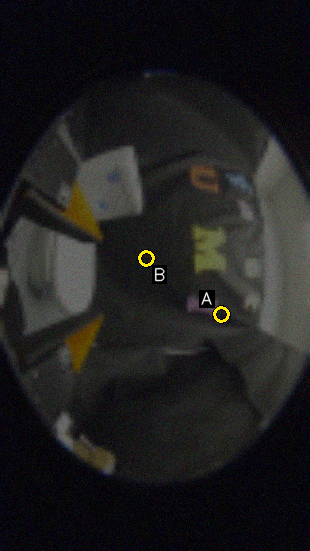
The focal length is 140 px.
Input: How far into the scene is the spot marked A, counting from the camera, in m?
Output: 1.061 meters
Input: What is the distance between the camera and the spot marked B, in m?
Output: 1.143 meters
